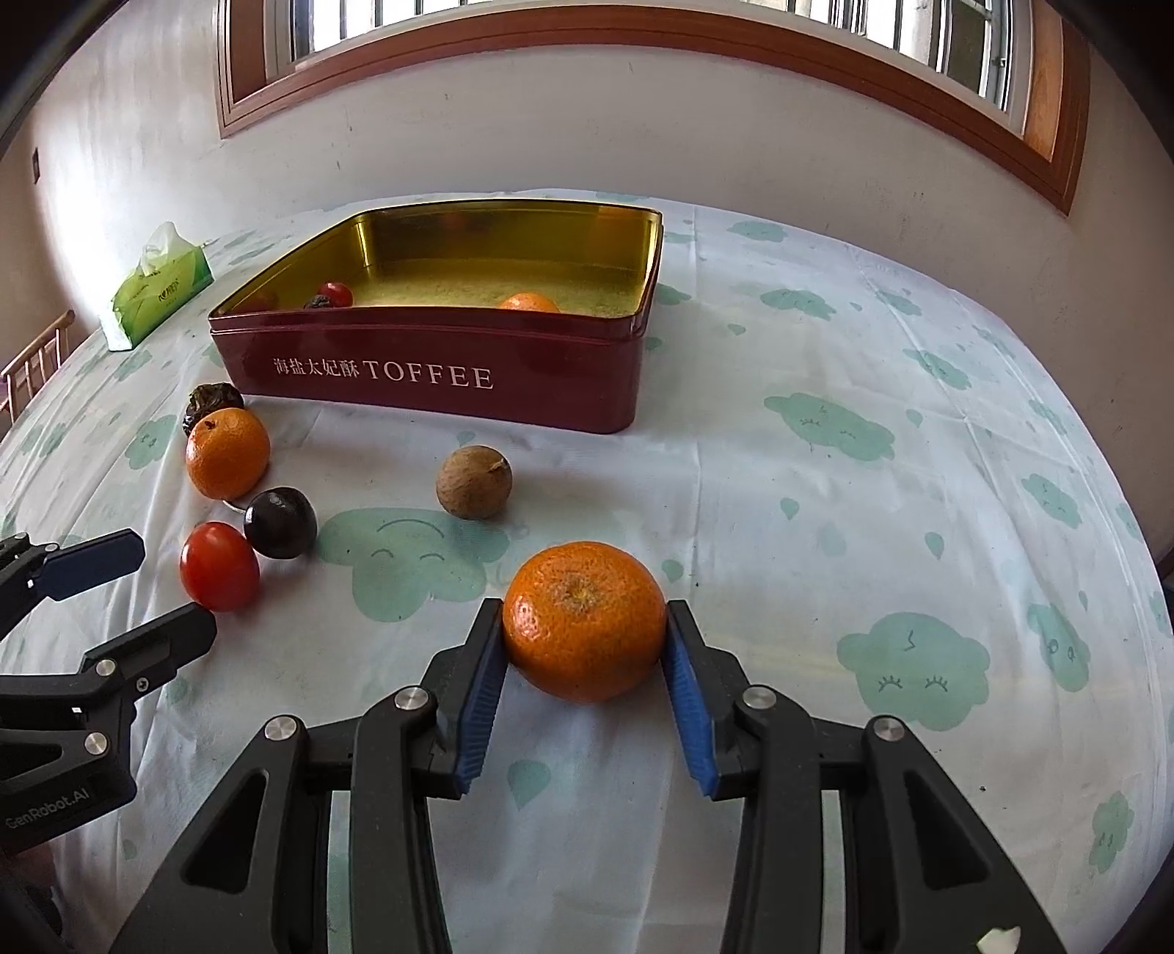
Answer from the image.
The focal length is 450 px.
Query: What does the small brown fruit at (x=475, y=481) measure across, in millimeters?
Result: Roughly 25 millimeters.
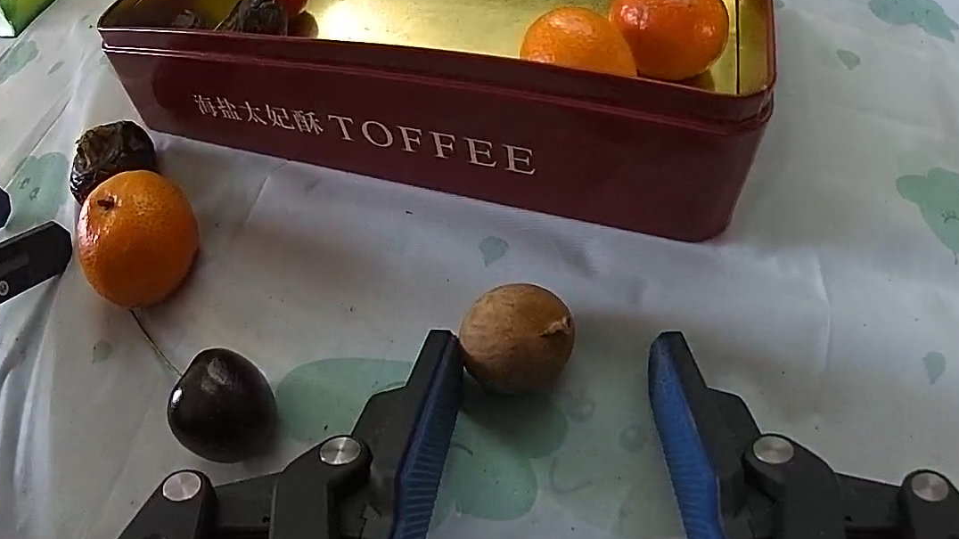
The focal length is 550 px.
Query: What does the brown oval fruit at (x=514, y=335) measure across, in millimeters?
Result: Roughly 25 millimeters.
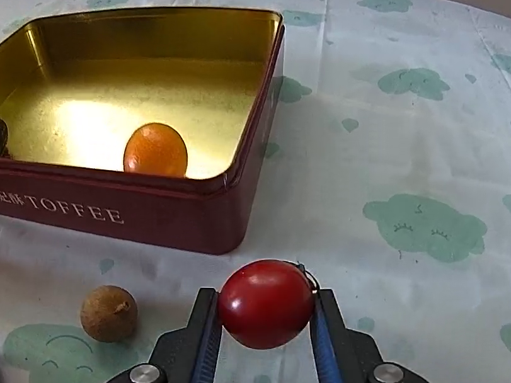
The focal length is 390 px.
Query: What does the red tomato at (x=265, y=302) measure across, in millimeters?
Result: Roughly 28 millimeters.
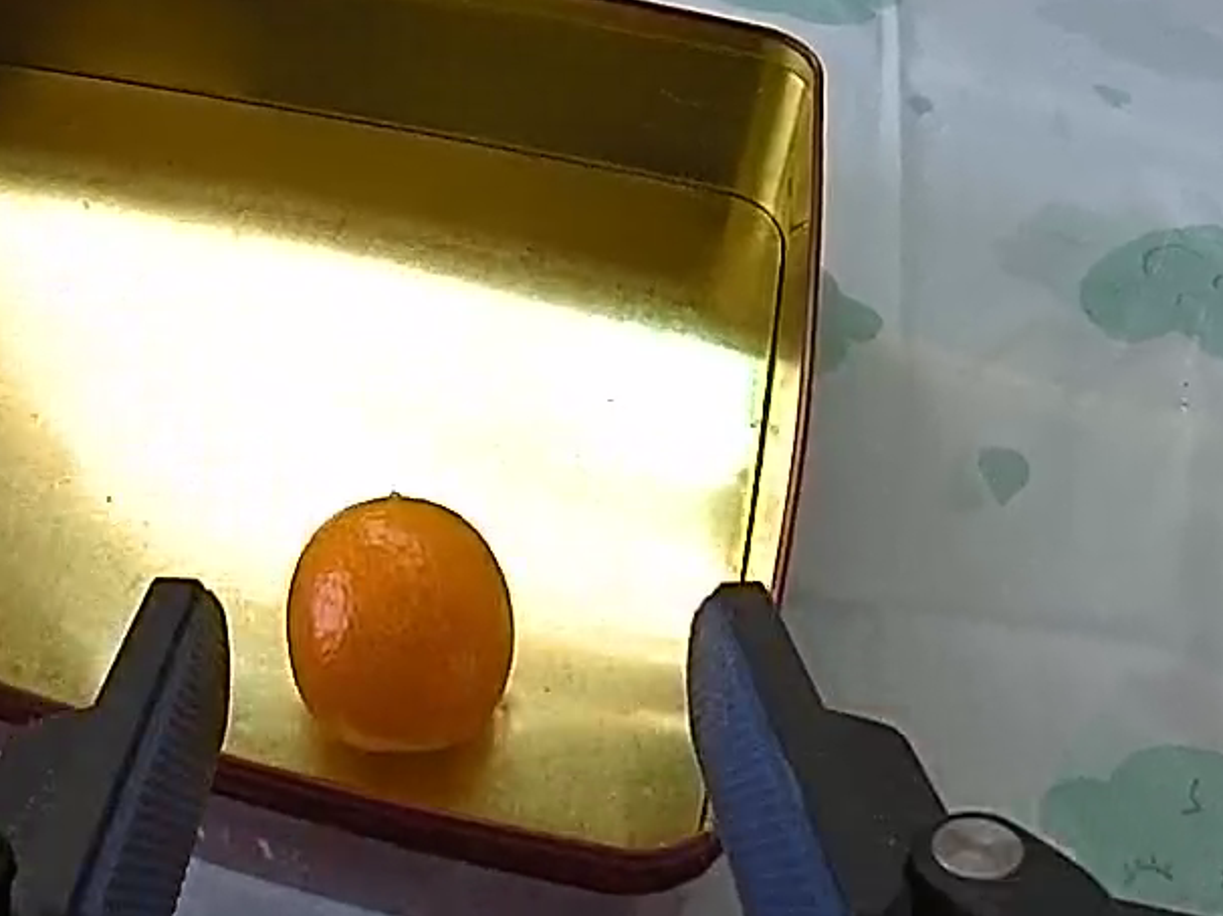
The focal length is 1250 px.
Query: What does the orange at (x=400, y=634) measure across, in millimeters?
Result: Roughly 34 millimeters.
